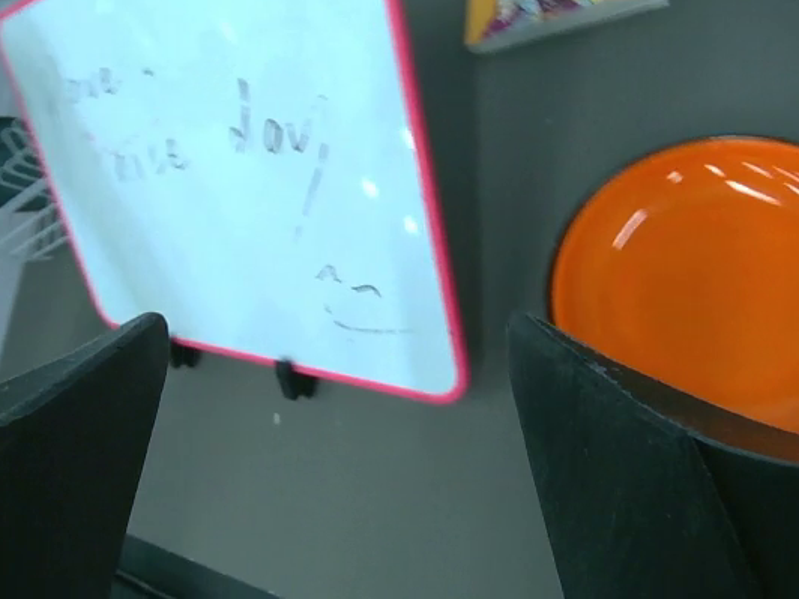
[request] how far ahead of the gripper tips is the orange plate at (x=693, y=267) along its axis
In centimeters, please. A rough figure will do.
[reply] 10 centimeters ahead.
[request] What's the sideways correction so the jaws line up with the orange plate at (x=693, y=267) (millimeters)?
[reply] It comes to 175 millimeters to the right.
